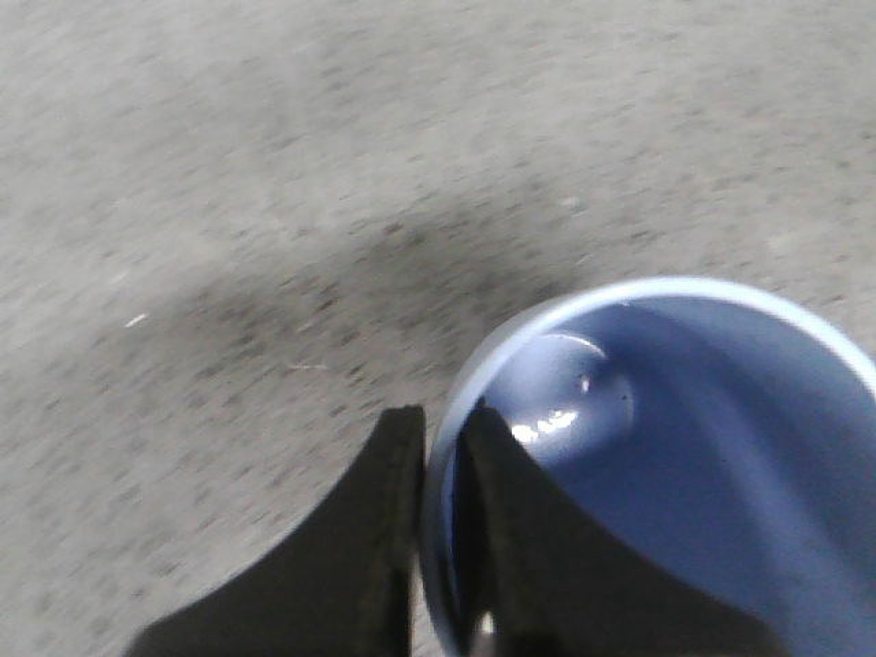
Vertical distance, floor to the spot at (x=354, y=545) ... 6 in
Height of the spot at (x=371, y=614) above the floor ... 6 in
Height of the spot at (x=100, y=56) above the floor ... 0 in
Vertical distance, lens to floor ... 9 in
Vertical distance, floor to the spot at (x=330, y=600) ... 6 in
